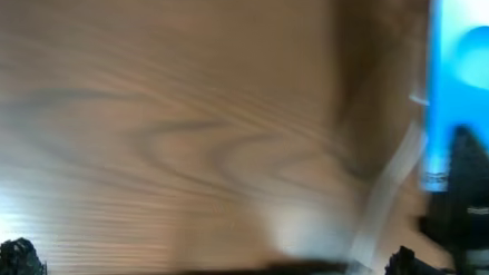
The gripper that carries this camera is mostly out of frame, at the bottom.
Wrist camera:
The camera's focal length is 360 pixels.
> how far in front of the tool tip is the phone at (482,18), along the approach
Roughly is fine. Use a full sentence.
Only counting the approach direction, the phone at (482,18) is forward of the fingertip plane by 21 cm.
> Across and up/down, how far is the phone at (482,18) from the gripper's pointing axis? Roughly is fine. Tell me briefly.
Move 20 cm to the right and 4 cm up.
